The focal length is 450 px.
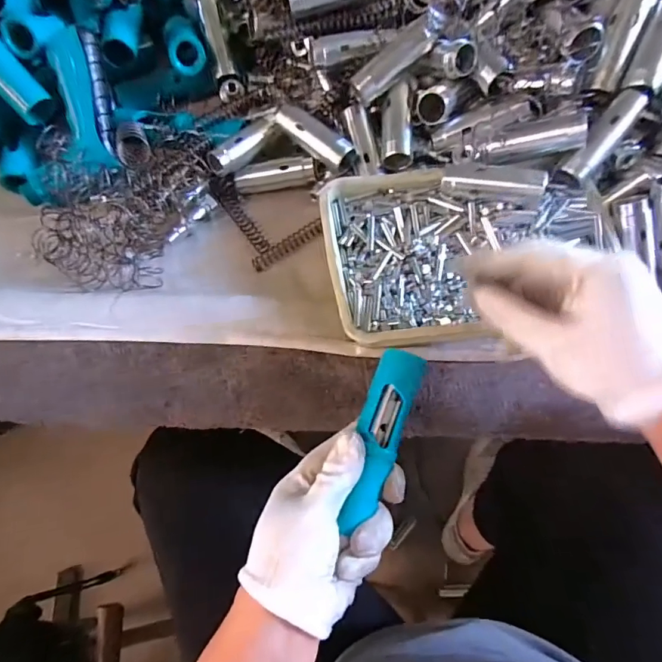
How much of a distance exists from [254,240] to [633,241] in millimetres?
283

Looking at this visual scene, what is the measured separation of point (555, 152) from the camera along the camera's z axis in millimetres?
344

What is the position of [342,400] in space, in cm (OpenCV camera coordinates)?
(0.8, 5.2, 32.9)

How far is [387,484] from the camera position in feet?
0.910

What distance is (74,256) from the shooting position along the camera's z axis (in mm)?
344

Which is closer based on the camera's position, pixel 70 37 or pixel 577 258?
pixel 577 258

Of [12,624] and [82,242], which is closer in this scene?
[82,242]

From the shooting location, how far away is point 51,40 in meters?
0.350

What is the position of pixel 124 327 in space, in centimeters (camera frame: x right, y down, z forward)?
(-15.4, -0.2, 32.1)

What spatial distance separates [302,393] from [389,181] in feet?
0.588

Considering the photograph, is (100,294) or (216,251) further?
(216,251)

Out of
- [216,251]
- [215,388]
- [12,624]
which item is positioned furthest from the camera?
[12,624]

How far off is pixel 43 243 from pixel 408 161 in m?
0.299

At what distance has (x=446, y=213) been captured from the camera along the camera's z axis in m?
0.348

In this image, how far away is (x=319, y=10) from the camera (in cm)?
36.3

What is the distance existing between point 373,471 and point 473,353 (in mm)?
122

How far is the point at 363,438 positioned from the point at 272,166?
0.770ft

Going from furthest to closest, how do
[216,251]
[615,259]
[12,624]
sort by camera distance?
[12,624], [216,251], [615,259]

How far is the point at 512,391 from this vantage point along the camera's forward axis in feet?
1.109

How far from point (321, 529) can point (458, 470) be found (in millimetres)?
673

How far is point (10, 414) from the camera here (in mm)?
329

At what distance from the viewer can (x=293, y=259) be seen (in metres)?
0.366

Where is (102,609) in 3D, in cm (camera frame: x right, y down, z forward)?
(-27.8, 33.8, 50.8)
